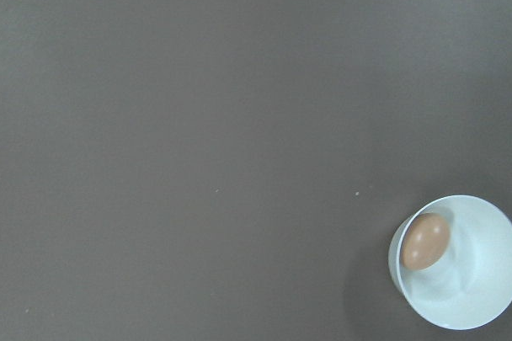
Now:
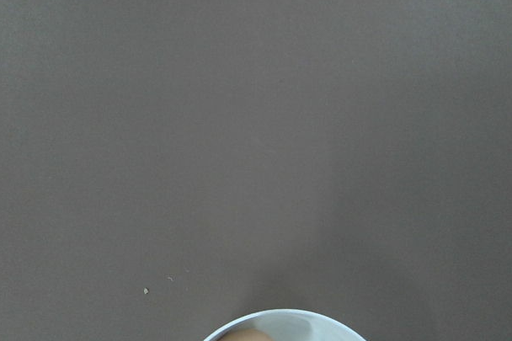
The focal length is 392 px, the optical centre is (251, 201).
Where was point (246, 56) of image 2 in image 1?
[433, 47]
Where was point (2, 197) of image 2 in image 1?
[283, 121]
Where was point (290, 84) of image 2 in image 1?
[460, 66]
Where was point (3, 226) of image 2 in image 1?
[283, 139]
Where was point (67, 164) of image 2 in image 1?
[324, 104]
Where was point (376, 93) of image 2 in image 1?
[509, 76]
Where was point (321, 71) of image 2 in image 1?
[477, 60]
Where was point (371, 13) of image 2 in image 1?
[507, 28]
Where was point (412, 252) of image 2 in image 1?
out of view
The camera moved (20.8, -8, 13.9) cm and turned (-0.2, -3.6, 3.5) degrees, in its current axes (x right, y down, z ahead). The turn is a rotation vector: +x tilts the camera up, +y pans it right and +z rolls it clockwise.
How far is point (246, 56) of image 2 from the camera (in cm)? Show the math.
Same point in image 1: (433, 47)
Lens distortion: small
Without the rotation = (433, 47) rotated by (0.2, 3.6, -3.5) degrees = (454, 29)
Disparity in x = 454 − 246 = 208 px
Pixels from centre = 454 − 251 = 203 px
Depth = (focal length × move right − pixels from centre × move ahead) ÷ disparity = (392 × 20.8 − 203 × 13.9) ÷ 208 = (8153.6 − 2821.7) ÷ 208 = 5331.9 ÷ 208 = 25.6 cm
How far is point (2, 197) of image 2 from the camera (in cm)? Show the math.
Same point in image 1: (283, 121)
Lens distortion: small
Without the rotation = (283, 121) rotated by (0.2, 3.6, -3.5) degrees = (303, 116)
Disparity in x = 303 − 2 = 301 px
Pixels from centre = 303 − 251 = 52 px
Depth = (focal length × move right − pixels from centre × move ahead) ÷ disparity = (392 × 20.8 − 52 × 13.9) ÷ 301 = (8153.6 − 722.8) ÷ 301 = 7430.8 ÷ 301 = 24.7 cm
